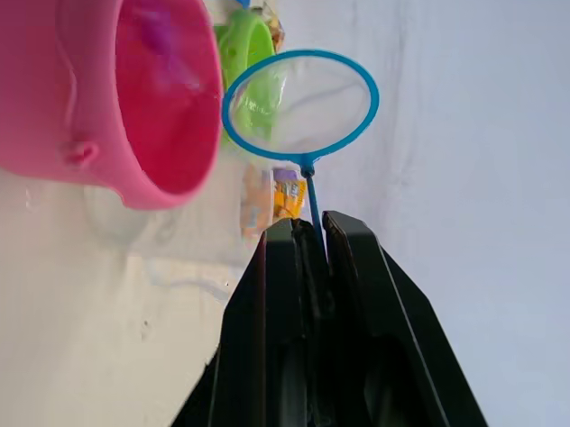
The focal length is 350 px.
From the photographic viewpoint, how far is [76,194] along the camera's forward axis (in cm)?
23.3

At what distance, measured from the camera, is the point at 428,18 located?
26.63 inches

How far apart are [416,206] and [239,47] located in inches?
22.26

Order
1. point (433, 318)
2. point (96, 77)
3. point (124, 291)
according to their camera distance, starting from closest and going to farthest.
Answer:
point (433, 318)
point (96, 77)
point (124, 291)

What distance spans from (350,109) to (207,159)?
0.09m

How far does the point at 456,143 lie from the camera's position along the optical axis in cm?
70.8

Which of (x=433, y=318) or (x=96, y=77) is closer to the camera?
(x=433, y=318)

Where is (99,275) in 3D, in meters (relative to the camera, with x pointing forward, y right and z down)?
(0.263, -0.139, 0.046)

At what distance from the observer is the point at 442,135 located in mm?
711

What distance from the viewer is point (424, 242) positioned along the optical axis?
29.83 inches

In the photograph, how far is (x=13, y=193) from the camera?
0.637 feet

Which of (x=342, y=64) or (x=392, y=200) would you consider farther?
(x=392, y=200)

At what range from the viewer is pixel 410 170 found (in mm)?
738

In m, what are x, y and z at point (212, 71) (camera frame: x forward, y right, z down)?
(0.208, -0.043, -0.084)

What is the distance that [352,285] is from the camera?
6.4cm

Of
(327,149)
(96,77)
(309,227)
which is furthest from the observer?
(327,149)

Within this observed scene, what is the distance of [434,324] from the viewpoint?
6.1 cm

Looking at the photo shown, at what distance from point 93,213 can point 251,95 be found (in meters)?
0.15

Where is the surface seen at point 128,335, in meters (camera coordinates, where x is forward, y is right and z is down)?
(0.298, -0.133, 0.104)

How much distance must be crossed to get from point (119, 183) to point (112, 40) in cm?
5.5

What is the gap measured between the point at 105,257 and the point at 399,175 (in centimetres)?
62.2

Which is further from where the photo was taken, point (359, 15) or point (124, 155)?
point (359, 15)

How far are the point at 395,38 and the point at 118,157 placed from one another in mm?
711
